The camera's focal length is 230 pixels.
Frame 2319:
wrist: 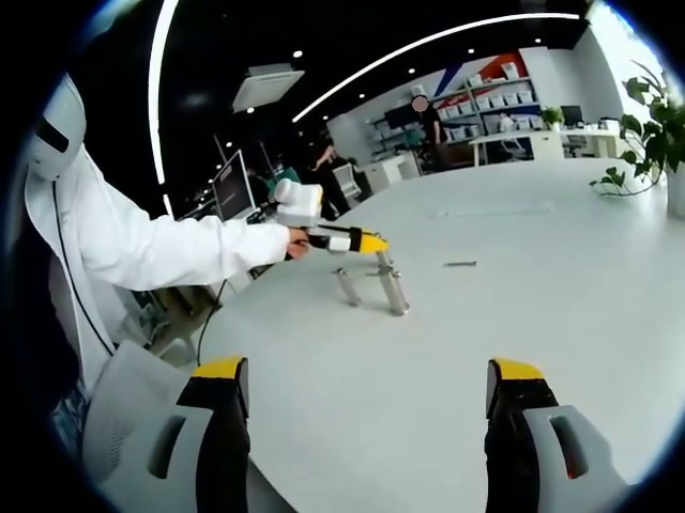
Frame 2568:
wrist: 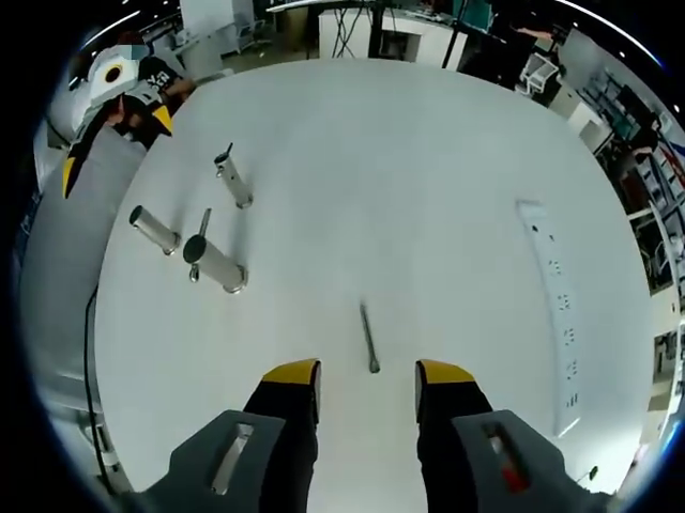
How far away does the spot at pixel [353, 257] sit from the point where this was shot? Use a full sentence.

The spot at pixel [353, 257] is at a depth of 183 mm.

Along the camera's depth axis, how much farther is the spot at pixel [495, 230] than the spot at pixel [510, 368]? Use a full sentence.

The distance from the camera to the spot at pixel [495, 230] exceeds that to the spot at pixel [510, 368] by 50 mm.

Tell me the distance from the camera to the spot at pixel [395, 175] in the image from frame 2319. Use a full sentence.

Seen from the camera, the spot at pixel [395, 175] in the image from frame 2319 lies at a depth of 3654 mm.

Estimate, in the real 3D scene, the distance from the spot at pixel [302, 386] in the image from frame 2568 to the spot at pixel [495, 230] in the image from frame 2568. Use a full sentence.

The distance of the spot at pixel [302, 386] in the image from frame 2568 from the spot at pixel [495, 230] in the image from frame 2568 is about 222 mm.

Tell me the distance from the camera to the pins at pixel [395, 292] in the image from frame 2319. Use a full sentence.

The estimated depth of the pins at pixel [395, 292] in the image from frame 2319 from the camera is 267 mm.

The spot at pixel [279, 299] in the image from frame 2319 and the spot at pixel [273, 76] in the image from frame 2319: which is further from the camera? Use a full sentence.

In terms of distance to the camera, between the spot at pixel [279, 299] in the image from frame 2319 and the spot at pixel [273, 76] in the image from frame 2319 the larger belongs to the spot at pixel [273, 76] in the image from frame 2319.

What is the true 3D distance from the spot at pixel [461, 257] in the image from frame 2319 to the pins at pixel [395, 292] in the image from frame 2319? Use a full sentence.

The direct distance between the spot at pixel [461, 257] in the image from frame 2319 and the pins at pixel [395, 292] in the image from frame 2319 works out to 148 mm.

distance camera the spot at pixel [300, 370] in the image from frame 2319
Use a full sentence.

From where the picture was taken, the spot at pixel [300, 370] in the image from frame 2319 is about 256 mm away.

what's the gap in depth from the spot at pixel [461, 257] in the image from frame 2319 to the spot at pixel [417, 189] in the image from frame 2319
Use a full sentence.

The range offset of the spot at pixel [417, 189] in the image from frame 2319 beyond the spot at pixel [461, 257] in the image from frame 2319 is 515 mm.

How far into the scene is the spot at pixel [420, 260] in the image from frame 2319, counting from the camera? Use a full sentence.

The camera sees the spot at pixel [420, 260] in the image from frame 2319 at a depth of 381 mm.

